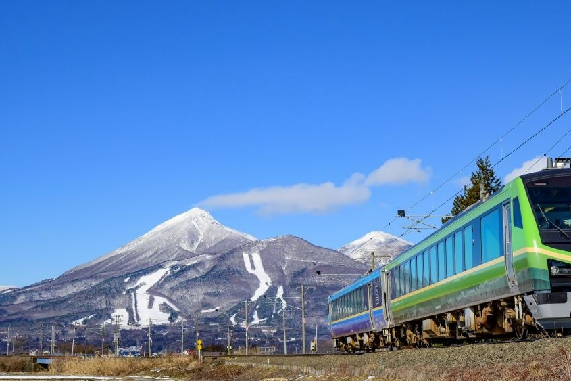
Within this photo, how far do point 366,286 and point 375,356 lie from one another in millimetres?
13635

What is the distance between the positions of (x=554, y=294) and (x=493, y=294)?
299 cm

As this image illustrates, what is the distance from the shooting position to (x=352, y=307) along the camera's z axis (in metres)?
46.1

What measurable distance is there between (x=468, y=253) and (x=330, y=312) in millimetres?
34800

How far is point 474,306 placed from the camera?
2237 cm

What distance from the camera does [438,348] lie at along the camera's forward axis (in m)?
24.1

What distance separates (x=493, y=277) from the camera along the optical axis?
19.8 metres

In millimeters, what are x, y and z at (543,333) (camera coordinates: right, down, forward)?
(6056, 3360, 18148)

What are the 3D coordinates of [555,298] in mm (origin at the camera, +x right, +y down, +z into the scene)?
(5940, 2375, 17013)

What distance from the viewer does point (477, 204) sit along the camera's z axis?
22.3 meters

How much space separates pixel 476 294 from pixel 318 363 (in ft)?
49.3

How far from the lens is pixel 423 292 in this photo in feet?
91.3

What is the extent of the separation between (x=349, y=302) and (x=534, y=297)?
30.4 meters

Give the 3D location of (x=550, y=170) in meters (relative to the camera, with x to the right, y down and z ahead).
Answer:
(6.30, -0.48, 18.50)

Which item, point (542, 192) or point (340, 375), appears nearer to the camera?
point (542, 192)

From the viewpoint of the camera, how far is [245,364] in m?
59.6

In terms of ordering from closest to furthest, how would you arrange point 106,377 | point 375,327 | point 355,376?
point 355,376 → point 375,327 → point 106,377

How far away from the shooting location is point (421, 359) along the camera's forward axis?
69.9ft

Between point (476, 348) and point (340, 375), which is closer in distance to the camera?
point (476, 348)

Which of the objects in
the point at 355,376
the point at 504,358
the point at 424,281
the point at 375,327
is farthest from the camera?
the point at 375,327

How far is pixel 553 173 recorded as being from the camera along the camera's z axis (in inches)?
727

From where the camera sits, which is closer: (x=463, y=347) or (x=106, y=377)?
(x=463, y=347)

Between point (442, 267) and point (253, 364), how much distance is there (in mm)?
34195
